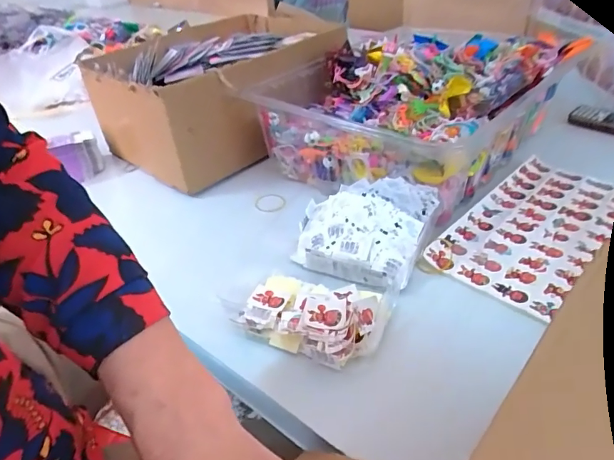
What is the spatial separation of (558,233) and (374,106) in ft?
0.999

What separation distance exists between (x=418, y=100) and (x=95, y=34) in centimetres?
109.7

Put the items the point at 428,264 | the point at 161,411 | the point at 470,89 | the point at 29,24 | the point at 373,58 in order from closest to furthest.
the point at 161,411 → the point at 428,264 → the point at 470,89 → the point at 373,58 → the point at 29,24

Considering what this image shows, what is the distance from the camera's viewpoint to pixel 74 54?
0.992 metres

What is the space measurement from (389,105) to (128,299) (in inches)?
20.32

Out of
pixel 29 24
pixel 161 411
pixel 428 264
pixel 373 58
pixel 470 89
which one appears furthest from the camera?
pixel 29 24

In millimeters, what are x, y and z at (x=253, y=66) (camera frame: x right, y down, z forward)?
(-79, -243, 658)

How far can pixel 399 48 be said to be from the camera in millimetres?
677

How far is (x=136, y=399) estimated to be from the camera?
0.703 feet

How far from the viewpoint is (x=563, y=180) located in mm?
609

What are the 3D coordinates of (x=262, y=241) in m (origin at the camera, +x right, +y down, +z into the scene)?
(-0.054, 0.015, 0.547)

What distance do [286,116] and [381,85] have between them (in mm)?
159

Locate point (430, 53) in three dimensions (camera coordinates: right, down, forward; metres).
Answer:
(0.189, -0.272, 0.680)

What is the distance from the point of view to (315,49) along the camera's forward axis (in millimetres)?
688

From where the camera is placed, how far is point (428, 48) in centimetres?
69.0

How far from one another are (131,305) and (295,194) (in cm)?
39.4

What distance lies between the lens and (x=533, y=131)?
2.397ft

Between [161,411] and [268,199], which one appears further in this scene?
[268,199]

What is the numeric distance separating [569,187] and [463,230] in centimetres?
18.3

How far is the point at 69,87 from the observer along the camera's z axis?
3.257ft

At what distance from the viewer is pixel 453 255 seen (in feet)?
1.641

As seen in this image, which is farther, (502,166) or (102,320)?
(502,166)
